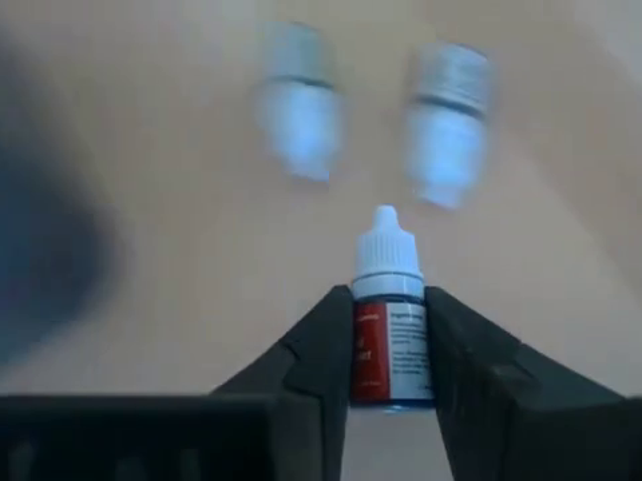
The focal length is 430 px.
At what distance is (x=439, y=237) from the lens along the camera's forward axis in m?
0.122

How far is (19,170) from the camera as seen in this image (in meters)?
0.141

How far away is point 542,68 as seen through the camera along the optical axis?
0.138m

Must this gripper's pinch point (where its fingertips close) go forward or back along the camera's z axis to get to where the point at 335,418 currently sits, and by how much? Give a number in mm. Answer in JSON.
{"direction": "back", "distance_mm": 35}

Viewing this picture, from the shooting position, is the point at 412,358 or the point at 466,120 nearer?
the point at 412,358

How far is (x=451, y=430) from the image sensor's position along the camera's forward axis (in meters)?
0.083

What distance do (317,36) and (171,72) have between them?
0.169ft

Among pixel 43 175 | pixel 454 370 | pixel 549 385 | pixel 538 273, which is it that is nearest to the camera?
pixel 549 385

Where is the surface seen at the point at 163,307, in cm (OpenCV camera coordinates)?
(-4.4, 1.9, 12.3)

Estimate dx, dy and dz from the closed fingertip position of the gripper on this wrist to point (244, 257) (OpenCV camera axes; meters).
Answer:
(-0.040, -0.014, 0.017)

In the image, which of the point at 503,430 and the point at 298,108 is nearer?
the point at 503,430

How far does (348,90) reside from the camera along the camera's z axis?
0.462 feet

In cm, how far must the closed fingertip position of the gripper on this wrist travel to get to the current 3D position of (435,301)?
1.8

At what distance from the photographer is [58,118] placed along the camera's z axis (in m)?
0.147

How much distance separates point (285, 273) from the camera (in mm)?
123

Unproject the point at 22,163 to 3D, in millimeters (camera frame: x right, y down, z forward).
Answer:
(-95, -25, 142)

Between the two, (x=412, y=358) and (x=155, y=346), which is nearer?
(x=412, y=358)

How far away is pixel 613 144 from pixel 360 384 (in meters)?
0.110

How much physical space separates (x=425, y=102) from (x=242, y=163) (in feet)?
0.197

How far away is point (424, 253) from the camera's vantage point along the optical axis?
4.75 inches

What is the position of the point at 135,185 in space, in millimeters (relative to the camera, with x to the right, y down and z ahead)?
(-57, -17, 136)

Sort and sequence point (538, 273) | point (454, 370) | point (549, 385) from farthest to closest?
point (538, 273) → point (454, 370) → point (549, 385)

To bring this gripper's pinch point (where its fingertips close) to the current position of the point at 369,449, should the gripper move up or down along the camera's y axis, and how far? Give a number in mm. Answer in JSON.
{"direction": "down", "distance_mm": 34}

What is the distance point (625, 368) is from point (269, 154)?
0.383 feet

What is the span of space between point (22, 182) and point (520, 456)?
154 millimetres

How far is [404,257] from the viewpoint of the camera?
3.86 inches

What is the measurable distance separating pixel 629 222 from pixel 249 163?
0.115 meters
